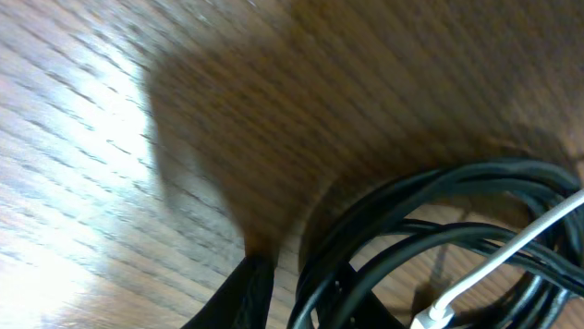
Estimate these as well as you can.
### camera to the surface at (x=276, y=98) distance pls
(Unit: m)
0.069 meters

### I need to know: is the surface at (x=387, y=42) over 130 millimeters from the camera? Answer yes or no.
No

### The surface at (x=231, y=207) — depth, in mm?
83 millimeters

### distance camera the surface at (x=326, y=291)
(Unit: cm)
8.6 centimeters

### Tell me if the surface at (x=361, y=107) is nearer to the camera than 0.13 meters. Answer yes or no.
Yes

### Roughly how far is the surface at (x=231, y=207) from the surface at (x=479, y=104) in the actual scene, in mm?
70 millimeters

